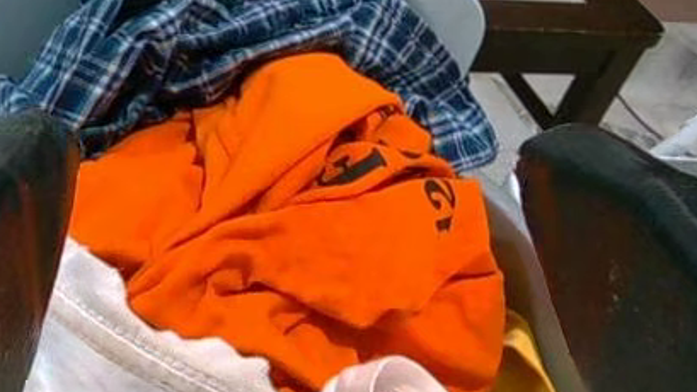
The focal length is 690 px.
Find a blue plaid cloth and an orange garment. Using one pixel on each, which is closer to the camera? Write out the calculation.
Blue plaid cloth: at (169, 24), depth ≈ 28.9 cm
Orange garment: at (287, 220), depth ≈ 22.5 cm
Compare the depths: 22.5 < 28.9
Closer to the camera: orange garment
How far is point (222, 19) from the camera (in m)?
0.316
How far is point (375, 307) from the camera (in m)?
0.234
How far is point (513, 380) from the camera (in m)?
0.309
